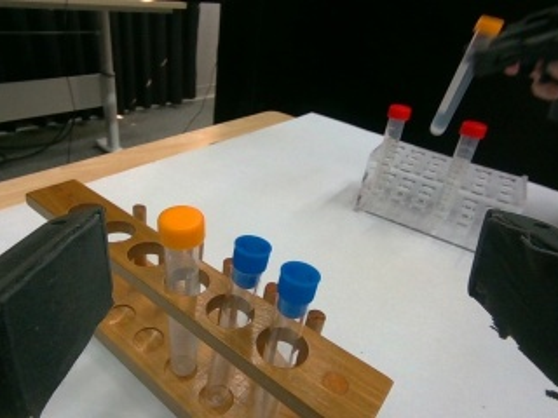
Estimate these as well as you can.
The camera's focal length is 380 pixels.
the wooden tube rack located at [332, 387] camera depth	15 centimeters
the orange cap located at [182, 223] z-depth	17 centimeters
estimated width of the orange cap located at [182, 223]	2 centimeters
